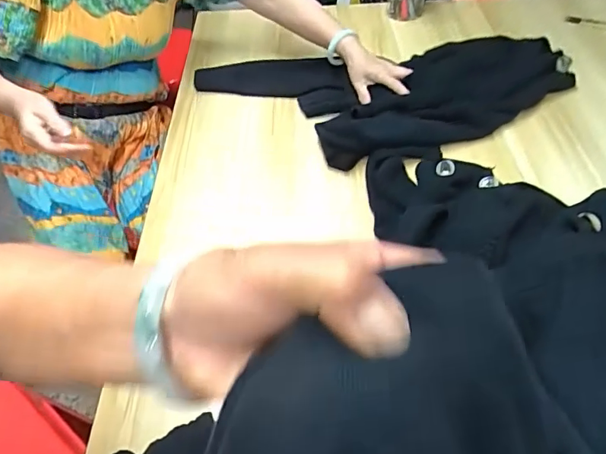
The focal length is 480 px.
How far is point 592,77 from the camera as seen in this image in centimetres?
111.6

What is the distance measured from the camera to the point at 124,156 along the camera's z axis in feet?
3.28

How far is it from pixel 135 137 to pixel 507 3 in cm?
90.1

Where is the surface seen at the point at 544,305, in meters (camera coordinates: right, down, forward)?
(0.226, 0.073, 0.442)

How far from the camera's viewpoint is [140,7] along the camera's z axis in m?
0.83

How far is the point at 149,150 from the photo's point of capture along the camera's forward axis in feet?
3.32

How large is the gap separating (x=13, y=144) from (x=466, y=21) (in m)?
0.99

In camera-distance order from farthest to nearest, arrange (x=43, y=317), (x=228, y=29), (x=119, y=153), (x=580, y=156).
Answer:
(x=228, y=29)
(x=119, y=153)
(x=580, y=156)
(x=43, y=317)

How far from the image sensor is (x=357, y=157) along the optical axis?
77.7 cm

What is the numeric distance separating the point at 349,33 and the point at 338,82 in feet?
0.29

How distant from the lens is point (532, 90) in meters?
0.86

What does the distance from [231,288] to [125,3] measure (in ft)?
2.69

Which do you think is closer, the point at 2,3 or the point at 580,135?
the point at 2,3

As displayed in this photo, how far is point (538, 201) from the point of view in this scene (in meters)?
0.58

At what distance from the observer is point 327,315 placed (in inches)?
6.00

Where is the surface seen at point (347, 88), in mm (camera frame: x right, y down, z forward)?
(84, -262, 895)

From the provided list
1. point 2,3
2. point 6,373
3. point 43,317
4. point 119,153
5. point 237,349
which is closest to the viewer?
point 237,349

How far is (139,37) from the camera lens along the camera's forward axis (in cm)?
84.6

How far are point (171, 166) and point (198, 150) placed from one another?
7.9 cm

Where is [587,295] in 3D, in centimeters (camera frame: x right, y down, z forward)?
(26.1, 6.3, 43.3)

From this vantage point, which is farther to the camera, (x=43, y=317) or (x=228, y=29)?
(x=228, y=29)

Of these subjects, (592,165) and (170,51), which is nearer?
(592,165)

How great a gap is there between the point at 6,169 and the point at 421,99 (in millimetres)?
801
